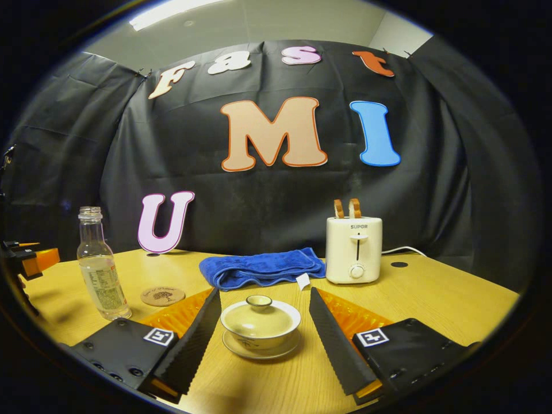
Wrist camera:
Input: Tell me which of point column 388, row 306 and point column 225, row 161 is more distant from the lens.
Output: Point column 225, row 161
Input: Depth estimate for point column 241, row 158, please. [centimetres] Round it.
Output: 65 cm
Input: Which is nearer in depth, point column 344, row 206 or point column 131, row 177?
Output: Point column 344, row 206
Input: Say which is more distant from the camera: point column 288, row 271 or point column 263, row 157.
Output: Point column 263, row 157
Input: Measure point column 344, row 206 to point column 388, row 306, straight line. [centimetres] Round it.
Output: 44 cm
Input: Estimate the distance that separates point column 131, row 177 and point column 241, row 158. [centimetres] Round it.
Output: 64 cm
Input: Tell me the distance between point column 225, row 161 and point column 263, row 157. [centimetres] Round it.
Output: 14 cm
